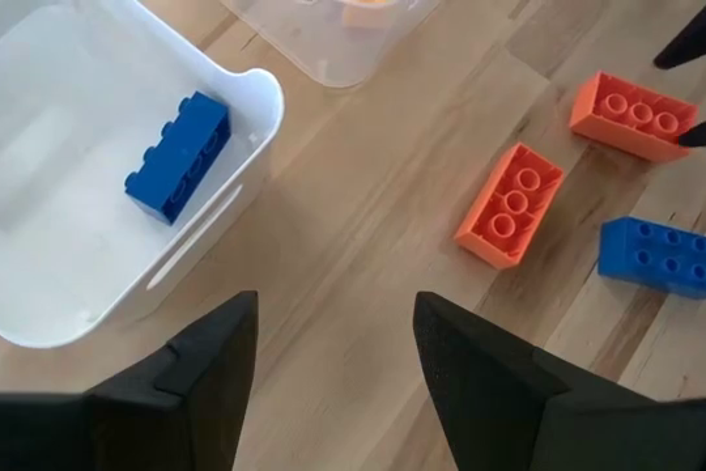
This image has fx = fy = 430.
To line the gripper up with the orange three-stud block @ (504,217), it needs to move 9.8 cm to the right.
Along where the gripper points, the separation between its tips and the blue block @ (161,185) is 10.7 cm.
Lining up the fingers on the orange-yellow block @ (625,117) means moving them 18.2 cm to the right and 3.9 cm up.
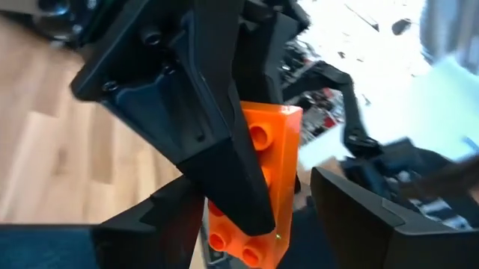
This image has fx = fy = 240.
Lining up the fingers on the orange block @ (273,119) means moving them 0.2 cm to the right and 3.1 cm up.
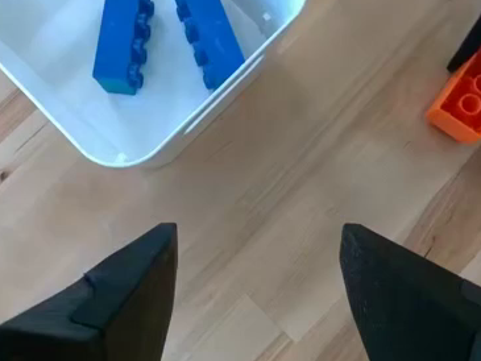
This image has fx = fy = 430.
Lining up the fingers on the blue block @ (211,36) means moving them 2.0 cm to the left and 4.5 cm up.
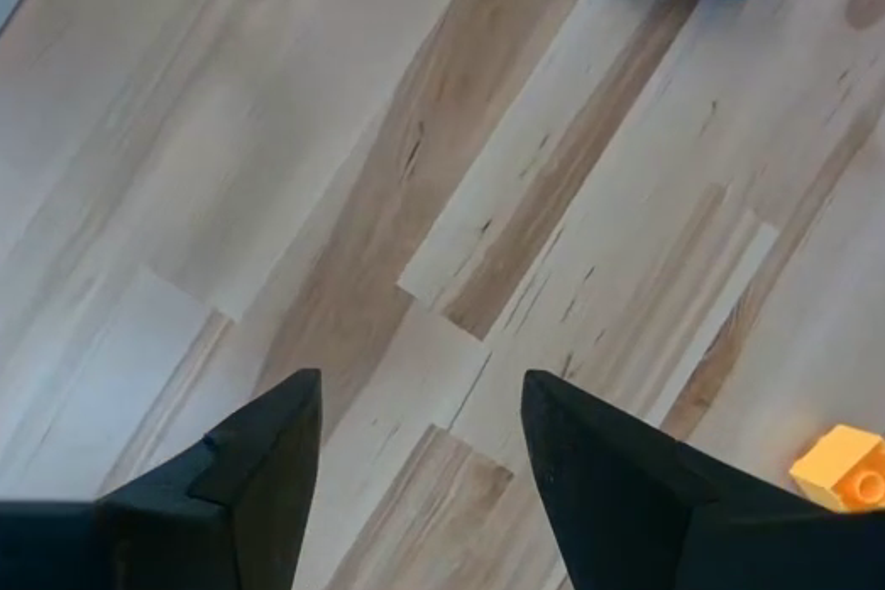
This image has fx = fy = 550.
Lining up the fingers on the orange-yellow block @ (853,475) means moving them 18.3 cm to the right and 8.7 cm down.
